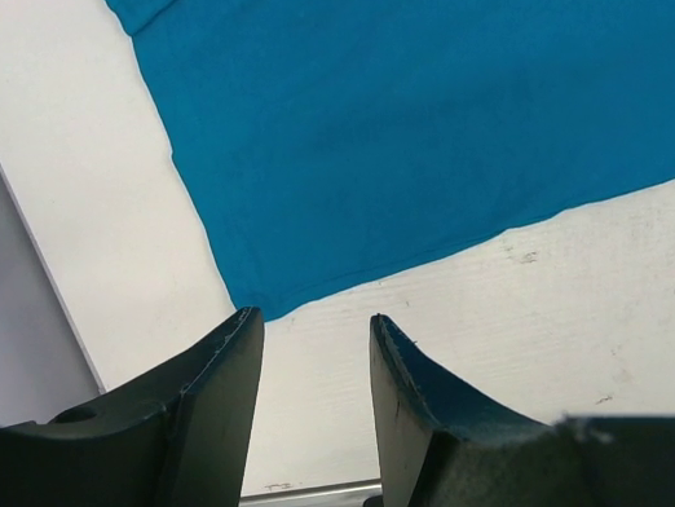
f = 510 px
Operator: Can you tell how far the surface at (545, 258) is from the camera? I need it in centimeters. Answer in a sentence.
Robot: The camera sees the surface at (545, 258) at a depth of 28.4 cm.
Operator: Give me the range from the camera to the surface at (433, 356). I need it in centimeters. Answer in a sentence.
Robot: The surface at (433, 356) lies at roughly 31.1 cm from the camera.
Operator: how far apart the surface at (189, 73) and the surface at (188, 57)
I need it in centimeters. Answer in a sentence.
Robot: The distance separating the surface at (189, 73) and the surface at (188, 57) is roughly 0.8 cm.
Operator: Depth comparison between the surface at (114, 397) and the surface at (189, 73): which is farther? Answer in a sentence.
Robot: When the surface at (114, 397) and the surface at (189, 73) are compared by camera distance, the farther is the surface at (189, 73).
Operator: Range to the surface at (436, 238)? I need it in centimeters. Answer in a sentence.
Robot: From the viewpoint of this photo, the surface at (436, 238) is 28.4 cm away.
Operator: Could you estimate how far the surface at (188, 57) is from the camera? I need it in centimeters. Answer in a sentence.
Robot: The distance between the lens and the surface at (188, 57) is 26.5 cm.
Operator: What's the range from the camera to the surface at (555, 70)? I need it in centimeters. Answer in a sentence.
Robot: In this image, the depth of the surface at (555, 70) is roughly 25.2 cm.
